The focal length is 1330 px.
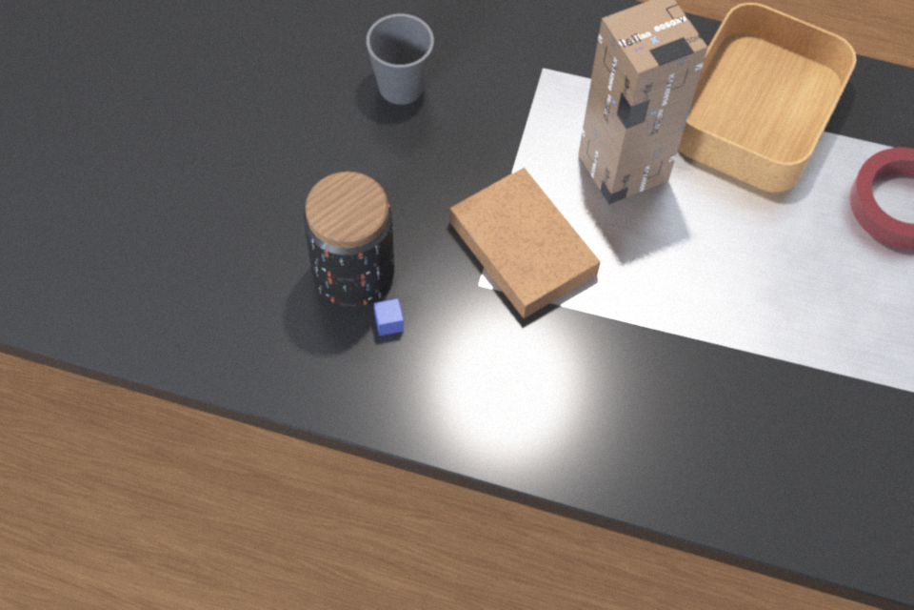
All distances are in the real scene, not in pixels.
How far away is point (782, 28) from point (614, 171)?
0.929 ft

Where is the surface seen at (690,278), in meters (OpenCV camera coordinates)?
(0.232, -0.026, 1.319)

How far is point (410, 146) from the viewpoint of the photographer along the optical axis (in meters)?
1.386

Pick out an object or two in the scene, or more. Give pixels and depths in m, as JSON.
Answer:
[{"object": "bin", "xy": [765, 96], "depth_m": 1.420}, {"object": "cube", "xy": [388, 316], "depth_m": 1.266}]

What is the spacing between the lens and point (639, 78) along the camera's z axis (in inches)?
46.15

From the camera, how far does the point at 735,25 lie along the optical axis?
1.444 m

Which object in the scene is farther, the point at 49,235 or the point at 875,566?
the point at 49,235

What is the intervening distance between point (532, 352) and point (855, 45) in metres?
1.449

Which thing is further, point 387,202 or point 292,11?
point 292,11

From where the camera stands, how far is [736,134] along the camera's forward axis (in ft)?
4.582

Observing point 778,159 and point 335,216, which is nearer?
point 335,216

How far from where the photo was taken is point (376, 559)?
1.985m

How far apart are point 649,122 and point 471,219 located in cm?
19.9

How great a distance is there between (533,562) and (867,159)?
0.879 m

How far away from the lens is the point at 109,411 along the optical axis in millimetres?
2087

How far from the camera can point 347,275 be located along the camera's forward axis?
48.63 inches

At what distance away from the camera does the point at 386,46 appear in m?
1.395

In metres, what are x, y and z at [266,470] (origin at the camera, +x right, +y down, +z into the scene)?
(-0.294, 0.255, 2.047)
